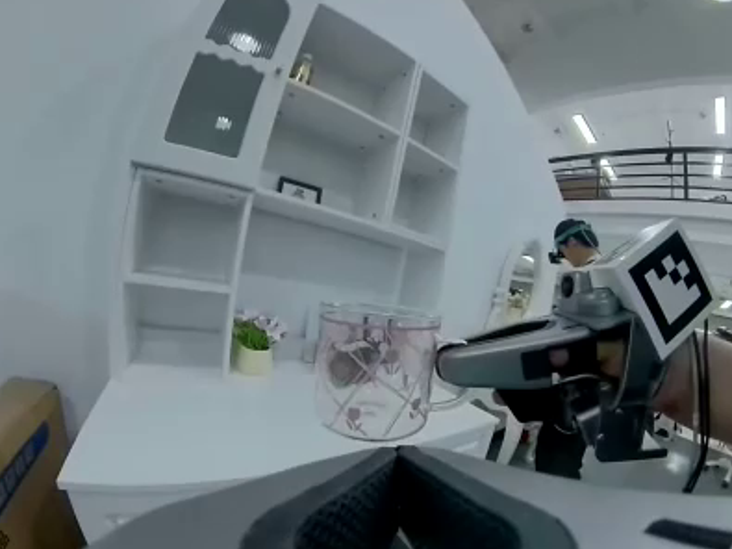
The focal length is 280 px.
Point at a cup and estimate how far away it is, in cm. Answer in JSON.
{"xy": [375, 370], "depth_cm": 16.5}
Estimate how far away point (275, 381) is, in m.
0.770
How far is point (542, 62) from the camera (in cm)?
345.1
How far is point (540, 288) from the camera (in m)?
2.033
